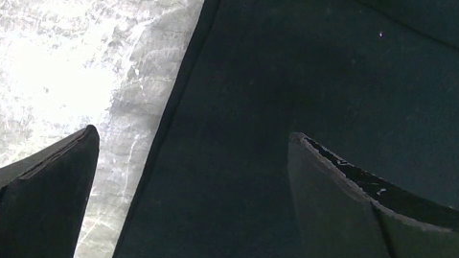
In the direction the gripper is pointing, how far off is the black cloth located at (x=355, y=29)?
8.4 centimeters.
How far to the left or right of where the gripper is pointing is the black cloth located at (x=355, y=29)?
Right 9.0 centimeters.
